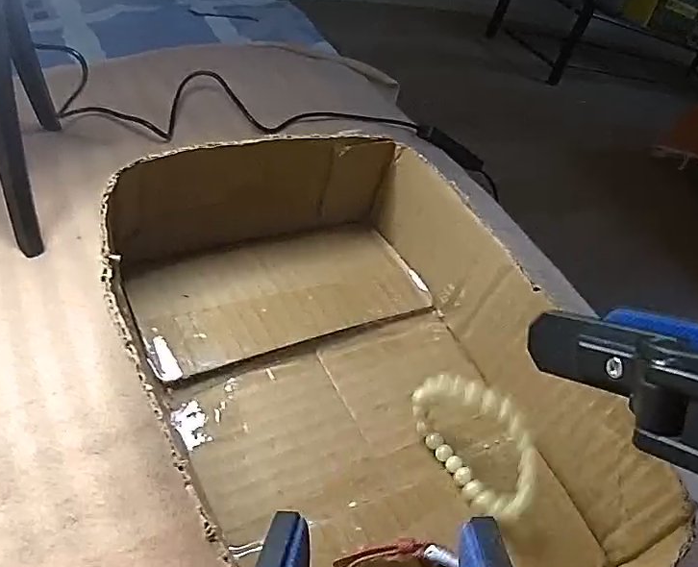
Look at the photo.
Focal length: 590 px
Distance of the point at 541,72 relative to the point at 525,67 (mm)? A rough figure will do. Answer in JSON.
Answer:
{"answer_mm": 58}
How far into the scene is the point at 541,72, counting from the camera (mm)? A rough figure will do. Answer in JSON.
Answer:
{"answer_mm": 1707}
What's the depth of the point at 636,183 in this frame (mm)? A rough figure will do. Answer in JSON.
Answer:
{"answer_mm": 1332}
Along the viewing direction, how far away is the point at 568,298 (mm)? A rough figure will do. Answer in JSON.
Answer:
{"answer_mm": 389}
